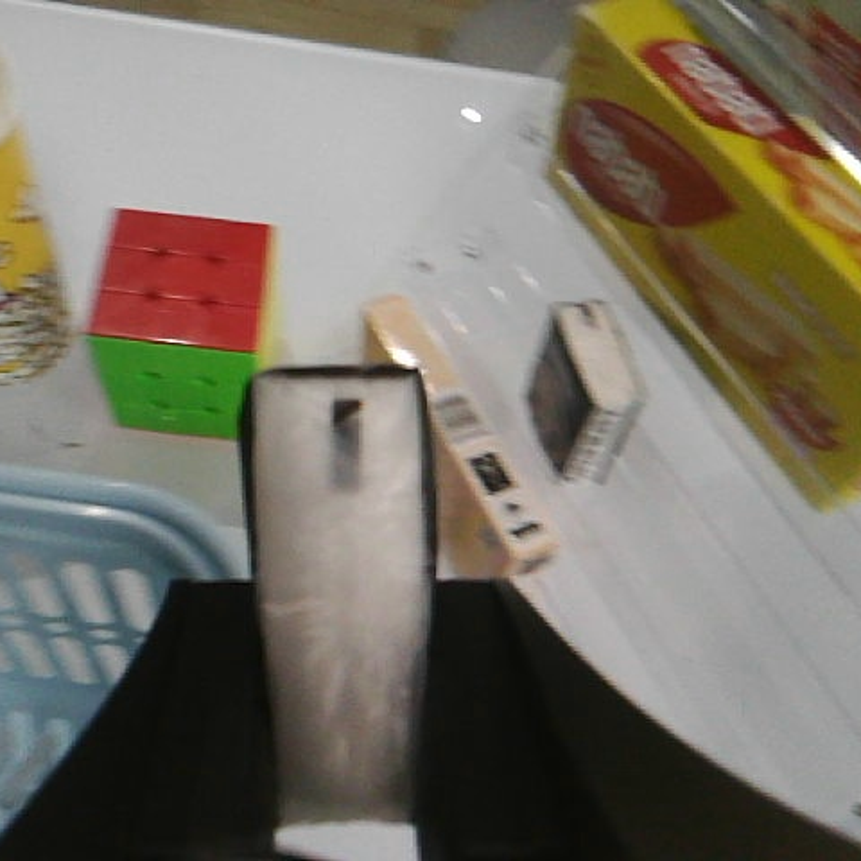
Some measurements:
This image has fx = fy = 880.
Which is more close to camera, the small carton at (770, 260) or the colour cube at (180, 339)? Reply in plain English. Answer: Between the small carton at (770, 260) and the colour cube at (180, 339), the one that comes first in depth is the small carton.
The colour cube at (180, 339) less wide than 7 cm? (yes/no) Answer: No.
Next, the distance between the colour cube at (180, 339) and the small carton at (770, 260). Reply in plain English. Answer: As the crow flies, the colour cube at (180, 339) to the small carton at (770, 260) is 26.0 cm.
